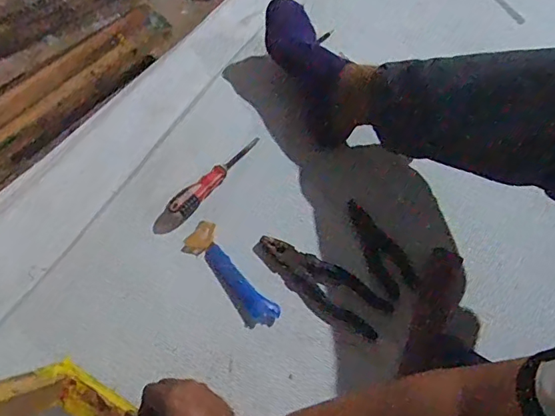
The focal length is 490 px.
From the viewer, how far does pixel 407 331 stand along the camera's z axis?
62.7 cm

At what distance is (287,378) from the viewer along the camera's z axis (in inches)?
24.37

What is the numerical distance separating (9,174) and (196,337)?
1.358 ft

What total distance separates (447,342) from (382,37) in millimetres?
555

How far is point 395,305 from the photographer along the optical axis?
0.647 metres

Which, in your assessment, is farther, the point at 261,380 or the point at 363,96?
the point at 363,96

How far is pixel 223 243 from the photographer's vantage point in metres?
0.682

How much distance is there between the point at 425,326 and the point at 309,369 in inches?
6.31

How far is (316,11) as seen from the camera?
0.909 meters

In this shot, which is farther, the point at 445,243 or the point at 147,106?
the point at 147,106

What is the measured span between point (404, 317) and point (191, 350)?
28.1cm

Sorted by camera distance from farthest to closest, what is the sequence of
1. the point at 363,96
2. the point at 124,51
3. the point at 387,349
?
the point at 124,51 > the point at 363,96 > the point at 387,349

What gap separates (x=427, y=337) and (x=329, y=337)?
12.4cm

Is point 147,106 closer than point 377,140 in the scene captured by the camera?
No

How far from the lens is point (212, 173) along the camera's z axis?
0.690 meters

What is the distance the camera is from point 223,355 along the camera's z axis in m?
0.638

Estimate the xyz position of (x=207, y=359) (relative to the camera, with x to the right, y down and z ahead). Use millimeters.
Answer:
(-90, 196, 641)

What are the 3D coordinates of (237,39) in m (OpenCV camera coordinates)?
(-0.069, -0.295, 0.865)

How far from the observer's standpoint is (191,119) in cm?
75.1

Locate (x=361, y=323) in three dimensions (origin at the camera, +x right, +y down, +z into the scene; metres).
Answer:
(0.107, 0.147, 0.632)

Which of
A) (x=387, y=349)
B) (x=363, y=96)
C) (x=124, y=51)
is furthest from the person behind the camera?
(x=124, y=51)

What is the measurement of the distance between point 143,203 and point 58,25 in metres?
0.278

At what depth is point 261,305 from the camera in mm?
646
